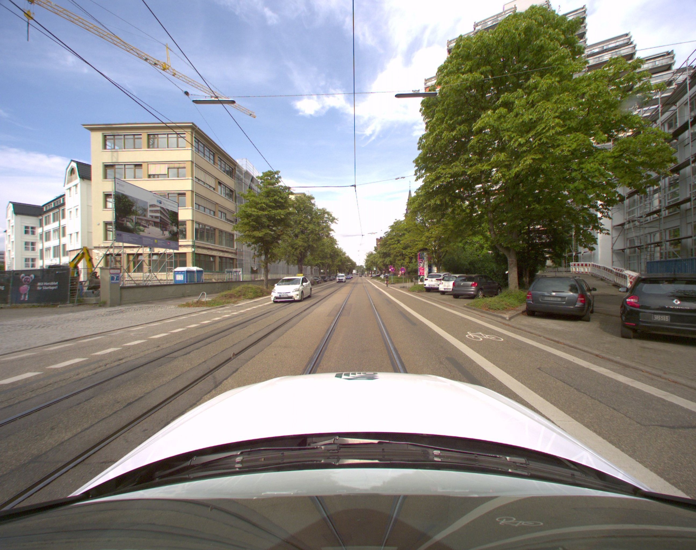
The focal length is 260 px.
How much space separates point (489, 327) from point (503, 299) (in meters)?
5.00

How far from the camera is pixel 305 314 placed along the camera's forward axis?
10178 mm

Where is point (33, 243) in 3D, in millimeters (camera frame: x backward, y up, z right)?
(-65803, 7501, -80700)

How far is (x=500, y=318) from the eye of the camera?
8.63 meters

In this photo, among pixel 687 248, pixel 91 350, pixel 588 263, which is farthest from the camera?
pixel 588 263

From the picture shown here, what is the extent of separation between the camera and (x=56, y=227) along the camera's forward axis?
59.2 meters

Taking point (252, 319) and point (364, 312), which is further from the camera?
point (364, 312)

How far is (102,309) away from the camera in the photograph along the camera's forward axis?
12.4 m

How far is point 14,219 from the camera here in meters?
65.3

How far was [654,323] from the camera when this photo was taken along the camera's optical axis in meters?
5.66

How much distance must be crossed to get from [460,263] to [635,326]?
86.6 feet

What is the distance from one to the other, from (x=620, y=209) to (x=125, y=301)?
120 feet

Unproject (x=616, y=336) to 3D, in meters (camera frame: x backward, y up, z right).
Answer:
(-6.26, -1.49, 6.34)

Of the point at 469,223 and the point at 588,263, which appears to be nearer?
the point at 469,223

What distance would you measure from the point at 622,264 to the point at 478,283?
17.0 meters

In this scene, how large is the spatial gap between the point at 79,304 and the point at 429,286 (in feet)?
72.0

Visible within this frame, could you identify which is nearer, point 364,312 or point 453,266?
point 364,312

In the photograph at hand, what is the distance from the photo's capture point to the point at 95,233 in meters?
34.1

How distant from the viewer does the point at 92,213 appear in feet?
112

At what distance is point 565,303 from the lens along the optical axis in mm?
8117

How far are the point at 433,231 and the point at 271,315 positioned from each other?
1948 centimetres

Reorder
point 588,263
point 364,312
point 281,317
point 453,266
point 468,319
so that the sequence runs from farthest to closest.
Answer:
point 453,266
point 588,263
point 364,312
point 281,317
point 468,319

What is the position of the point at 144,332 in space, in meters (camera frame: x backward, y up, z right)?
(-7.35, -1.66, -5.87)
